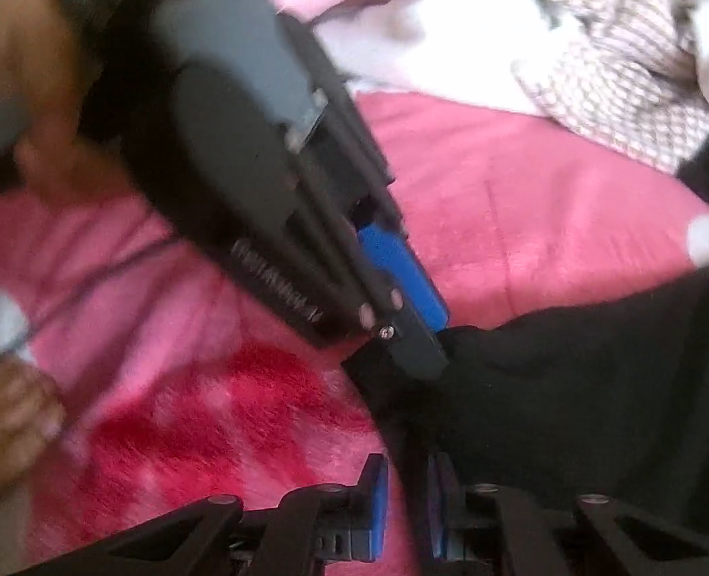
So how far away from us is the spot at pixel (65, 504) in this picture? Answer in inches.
I'd say 7.4 in.
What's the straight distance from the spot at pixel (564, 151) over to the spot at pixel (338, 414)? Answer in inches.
Just about 10.5 in.
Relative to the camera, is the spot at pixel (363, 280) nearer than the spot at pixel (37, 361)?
yep
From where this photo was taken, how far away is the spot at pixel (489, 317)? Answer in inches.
Around 9.2 in.
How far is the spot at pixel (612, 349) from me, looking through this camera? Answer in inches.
Roughly 9.0 in.
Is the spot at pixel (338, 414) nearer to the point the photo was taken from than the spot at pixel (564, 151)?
yep
